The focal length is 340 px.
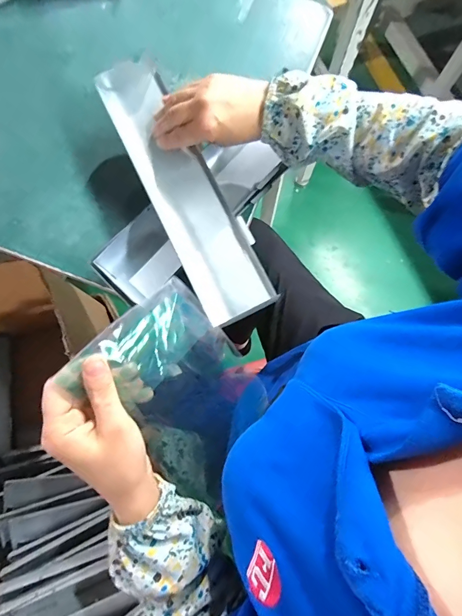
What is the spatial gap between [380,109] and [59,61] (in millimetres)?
448

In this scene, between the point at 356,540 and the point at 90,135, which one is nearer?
the point at 356,540

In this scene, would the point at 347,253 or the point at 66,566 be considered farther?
the point at 347,253

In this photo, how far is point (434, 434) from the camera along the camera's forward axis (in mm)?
167

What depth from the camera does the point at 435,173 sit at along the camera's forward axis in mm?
318

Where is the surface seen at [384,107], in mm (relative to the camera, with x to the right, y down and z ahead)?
(142, -185, 311)

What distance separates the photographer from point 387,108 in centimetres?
31.2

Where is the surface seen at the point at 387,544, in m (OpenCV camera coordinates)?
(0.069, 0.105, 0.150)

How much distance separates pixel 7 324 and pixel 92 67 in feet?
2.427

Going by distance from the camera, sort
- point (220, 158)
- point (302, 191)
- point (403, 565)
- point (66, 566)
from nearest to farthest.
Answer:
point (403, 565) < point (220, 158) < point (66, 566) < point (302, 191)

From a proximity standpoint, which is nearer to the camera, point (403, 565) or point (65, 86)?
point (403, 565)

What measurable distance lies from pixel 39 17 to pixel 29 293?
21.95 inches

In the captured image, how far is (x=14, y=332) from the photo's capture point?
0.988 m

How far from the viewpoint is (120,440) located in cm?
25.1

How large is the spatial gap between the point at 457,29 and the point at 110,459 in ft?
7.136

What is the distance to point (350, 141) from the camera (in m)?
0.330

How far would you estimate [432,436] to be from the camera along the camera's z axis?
0.549 ft

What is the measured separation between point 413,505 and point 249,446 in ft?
0.415

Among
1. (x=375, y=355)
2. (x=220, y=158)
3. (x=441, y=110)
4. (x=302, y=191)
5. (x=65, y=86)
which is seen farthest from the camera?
(x=302, y=191)

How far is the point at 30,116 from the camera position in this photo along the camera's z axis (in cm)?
46.4

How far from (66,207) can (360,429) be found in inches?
16.06

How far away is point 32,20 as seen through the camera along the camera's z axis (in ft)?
1.591

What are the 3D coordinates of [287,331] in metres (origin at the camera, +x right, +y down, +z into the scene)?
(0.099, 0.041, 0.592)
